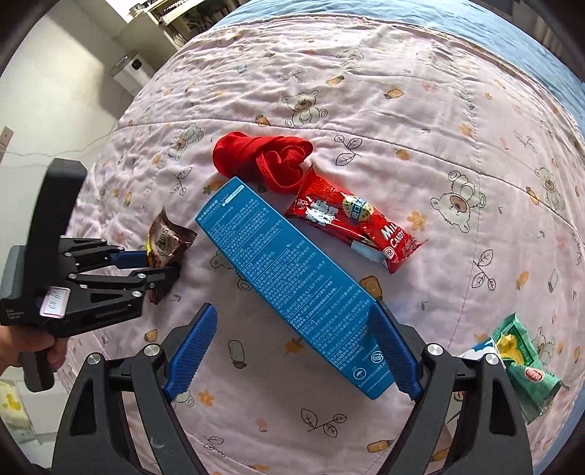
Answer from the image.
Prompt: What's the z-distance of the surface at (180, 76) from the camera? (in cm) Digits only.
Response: 31.2

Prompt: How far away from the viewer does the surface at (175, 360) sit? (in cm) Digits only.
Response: 7.0

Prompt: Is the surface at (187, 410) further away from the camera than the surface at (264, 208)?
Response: Yep.

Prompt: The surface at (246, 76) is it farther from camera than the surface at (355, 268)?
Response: Yep.

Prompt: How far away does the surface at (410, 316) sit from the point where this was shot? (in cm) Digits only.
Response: 14.8

